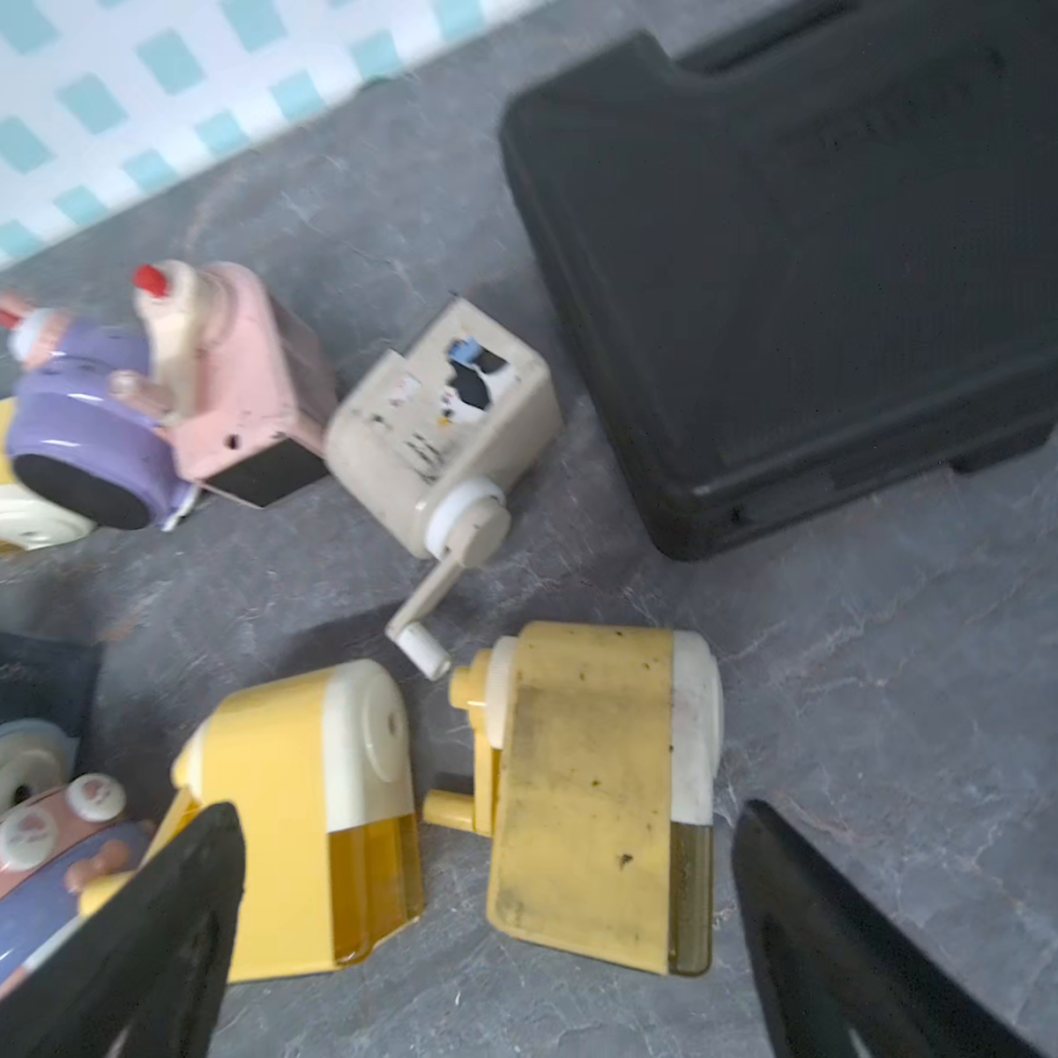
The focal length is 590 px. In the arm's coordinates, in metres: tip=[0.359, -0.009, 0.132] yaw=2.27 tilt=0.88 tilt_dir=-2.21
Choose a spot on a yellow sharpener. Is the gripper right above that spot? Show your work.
Yellow sharpener: pixel (603, 795)
Where the gripper would land: (569, 826)
Gap right in the image ≈ 0.010 m
Gap up in the image ≈ 0.007 m
Image right, in the arm's axes = (cos(yaw), sin(yaw)) = (cos(2.27), sin(2.27)) = (-0.644, 0.765)
Image up, in the arm's axes = (-sin(yaw), cos(yaw)) = (-0.765, -0.644)
Move = gap right × image right + gap up × image up = 0.010 × (-0.644, 0.765) + 0.007 × (-0.765, -0.644) = (-0.012, 0.003) m
Goal = tip + move = (0.359, -0.009) + (-0.012, 0.003) = (0.347, -0.006) m
Distance to move = √((-0.012)² + 0.003²) = 0.012 m
Lined up (within 0.02 m)? 0.012 < 0.02, so yes
